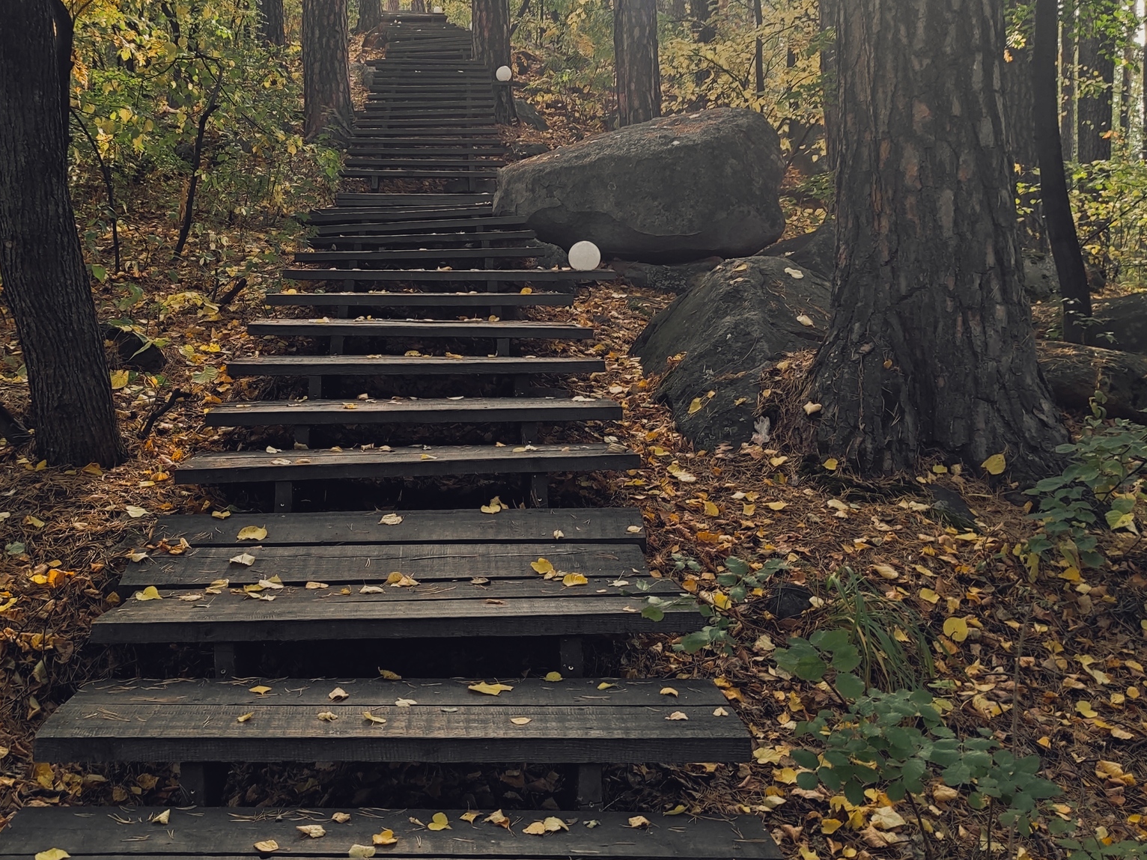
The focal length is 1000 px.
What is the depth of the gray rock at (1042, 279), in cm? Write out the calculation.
Endpoints: (1040, 252), (1040, 300)
Physical span ~ 36.6 cm
Apparent span = 300 - 252 = 48 px
Distance = focal length * physical span / apparent span = 1000 * 36.6 / 48 = 762.5 cm
